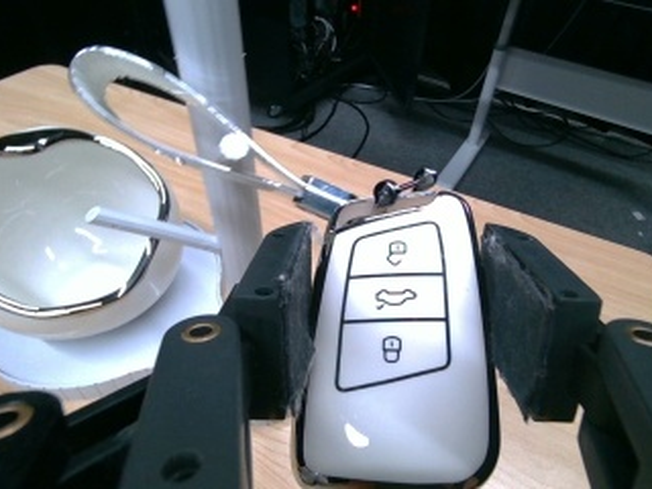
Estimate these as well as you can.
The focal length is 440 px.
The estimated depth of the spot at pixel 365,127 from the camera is 1.77 m.
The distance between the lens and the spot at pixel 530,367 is 0.08 m.
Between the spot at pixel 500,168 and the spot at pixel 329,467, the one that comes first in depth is the spot at pixel 329,467.
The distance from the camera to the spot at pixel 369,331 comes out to 0.09 m.
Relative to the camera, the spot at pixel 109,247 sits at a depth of 0.34 m.
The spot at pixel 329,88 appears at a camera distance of 1.84 m.
